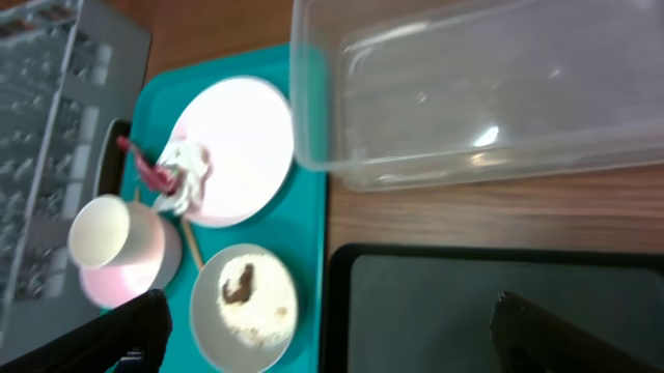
**If someone crossed the white cup over to the gripper's opposite side, would it move left or right as seen by the camera? Answer in JSON.**
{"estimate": "right"}

**When the gripper slides sideways to push the white cup, which side of the gripper trails, left or right, from the camera's view? Answer in JSON.**
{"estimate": "right"}

